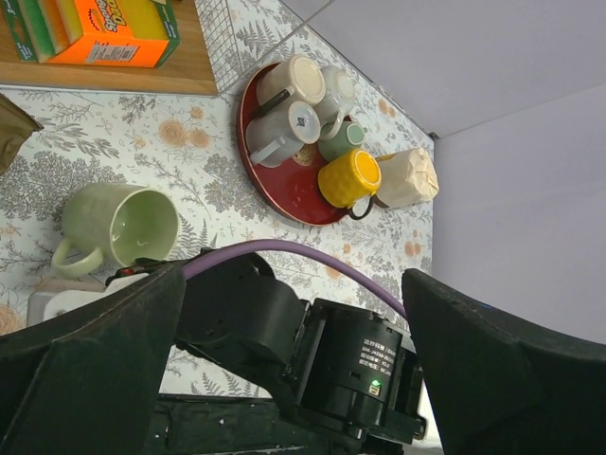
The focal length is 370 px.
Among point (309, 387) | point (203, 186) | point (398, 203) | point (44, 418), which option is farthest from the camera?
point (398, 203)

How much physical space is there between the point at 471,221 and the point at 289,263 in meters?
0.579

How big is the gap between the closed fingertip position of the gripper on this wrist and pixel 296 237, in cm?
50.3

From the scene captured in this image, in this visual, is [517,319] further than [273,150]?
No

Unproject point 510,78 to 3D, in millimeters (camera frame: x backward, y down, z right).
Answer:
(-859, -357, 503)

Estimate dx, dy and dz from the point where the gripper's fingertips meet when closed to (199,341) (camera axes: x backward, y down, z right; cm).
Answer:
(-4.3, 3.9, -4.9)

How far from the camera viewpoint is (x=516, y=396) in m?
0.072

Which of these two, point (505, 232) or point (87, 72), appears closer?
point (87, 72)

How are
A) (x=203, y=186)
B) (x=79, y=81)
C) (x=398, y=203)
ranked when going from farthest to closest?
(x=398, y=203), (x=203, y=186), (x=79, y=81)

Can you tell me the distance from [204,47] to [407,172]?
430mm

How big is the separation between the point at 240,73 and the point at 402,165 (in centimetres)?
35.6

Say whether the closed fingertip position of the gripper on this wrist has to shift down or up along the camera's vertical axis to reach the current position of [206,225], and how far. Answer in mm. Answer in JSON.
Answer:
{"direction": "up", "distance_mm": 26}

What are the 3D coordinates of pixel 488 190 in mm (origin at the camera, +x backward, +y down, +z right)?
(-956, -106, 499)

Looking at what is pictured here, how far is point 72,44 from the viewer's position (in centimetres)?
38.6

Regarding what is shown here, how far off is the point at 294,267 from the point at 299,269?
0.013 meters

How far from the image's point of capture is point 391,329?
0.247 meters

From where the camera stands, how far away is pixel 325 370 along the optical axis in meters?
0.236

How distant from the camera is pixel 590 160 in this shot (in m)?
0.809

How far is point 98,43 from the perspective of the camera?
397 millimetres

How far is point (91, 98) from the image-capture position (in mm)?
450

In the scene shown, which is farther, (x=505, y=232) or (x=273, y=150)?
(x=505, y=232)

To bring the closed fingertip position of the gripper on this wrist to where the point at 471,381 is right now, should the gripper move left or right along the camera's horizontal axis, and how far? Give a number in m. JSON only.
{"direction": "right", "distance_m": 0.045}

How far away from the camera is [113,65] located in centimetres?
45.6

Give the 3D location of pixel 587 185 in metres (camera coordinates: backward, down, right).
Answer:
(-0.799, -0.099, 0.636)

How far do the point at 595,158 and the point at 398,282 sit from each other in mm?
506

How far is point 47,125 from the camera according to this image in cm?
41.4

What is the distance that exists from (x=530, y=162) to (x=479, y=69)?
0.260 m
